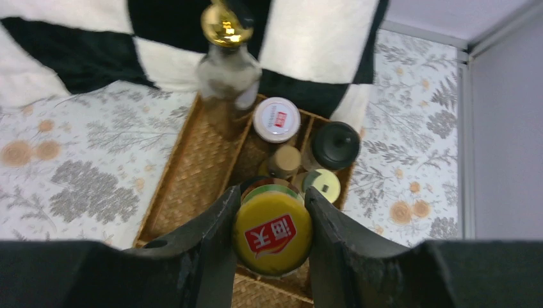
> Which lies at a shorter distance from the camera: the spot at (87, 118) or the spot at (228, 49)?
the spot at (228, 49)
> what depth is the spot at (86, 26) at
31.3 cm
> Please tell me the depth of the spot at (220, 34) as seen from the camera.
20.3 cm
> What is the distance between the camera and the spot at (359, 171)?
48.0 cm
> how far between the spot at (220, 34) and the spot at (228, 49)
1.9 cm
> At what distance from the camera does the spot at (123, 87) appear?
44.4 cm
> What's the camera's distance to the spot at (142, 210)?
41.2 cm
